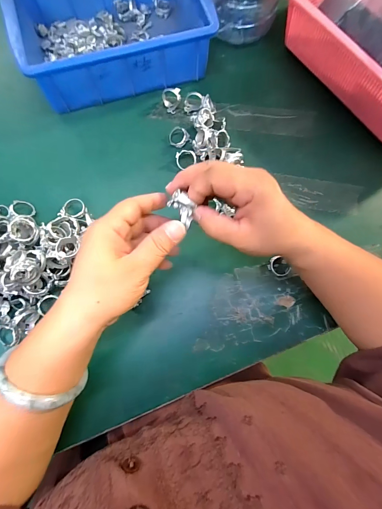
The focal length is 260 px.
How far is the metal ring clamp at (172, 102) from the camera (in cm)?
35.6
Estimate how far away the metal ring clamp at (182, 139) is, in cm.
34.6
